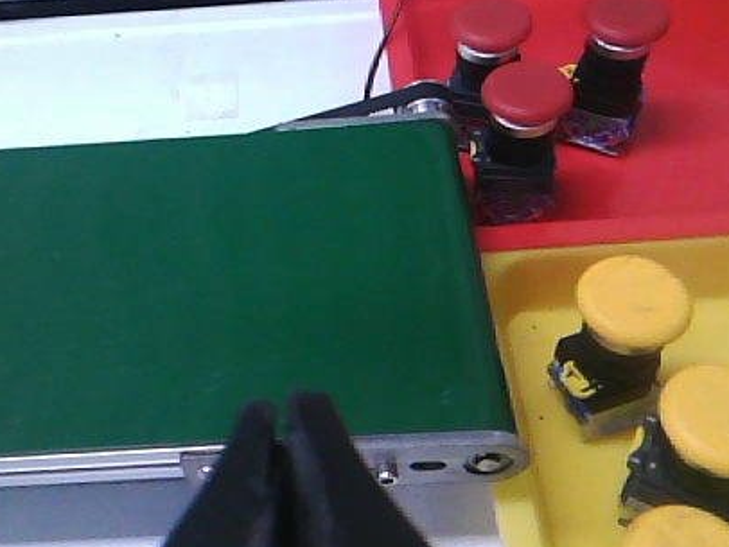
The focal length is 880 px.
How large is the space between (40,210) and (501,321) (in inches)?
7.99

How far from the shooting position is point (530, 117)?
0.376 m

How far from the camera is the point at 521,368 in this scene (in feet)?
1.279

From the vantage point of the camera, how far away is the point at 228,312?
325mm

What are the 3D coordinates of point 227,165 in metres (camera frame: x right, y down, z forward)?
(-0.058, -0.046, 0.370)

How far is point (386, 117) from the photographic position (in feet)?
1.268

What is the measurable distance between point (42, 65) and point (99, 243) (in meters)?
0.230

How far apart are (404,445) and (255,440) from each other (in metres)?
0.199

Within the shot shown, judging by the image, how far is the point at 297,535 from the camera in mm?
87

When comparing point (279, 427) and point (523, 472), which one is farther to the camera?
point (523, 472)

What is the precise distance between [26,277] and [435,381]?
0.162 metres

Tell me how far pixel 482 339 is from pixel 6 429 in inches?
6.58

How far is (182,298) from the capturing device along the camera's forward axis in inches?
12.95

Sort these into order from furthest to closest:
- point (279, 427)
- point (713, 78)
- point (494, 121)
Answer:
point (713, 78) > point (494, 121) > point (279, 427)

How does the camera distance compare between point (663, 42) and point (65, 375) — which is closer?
point (65, 375)

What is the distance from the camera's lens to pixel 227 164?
0.371m

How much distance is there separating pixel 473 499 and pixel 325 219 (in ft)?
0.404

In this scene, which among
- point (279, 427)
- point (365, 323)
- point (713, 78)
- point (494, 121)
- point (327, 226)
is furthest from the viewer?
point (713, 78)

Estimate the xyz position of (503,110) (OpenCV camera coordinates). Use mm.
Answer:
(59, -69, 379)

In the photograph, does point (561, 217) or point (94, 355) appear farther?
point (561, 217)

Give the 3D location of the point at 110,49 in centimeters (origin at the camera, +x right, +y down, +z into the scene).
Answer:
(-15.7, -13.9, 53.1)

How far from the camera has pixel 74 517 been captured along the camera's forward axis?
350mm

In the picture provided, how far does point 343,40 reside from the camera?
20.92 inches
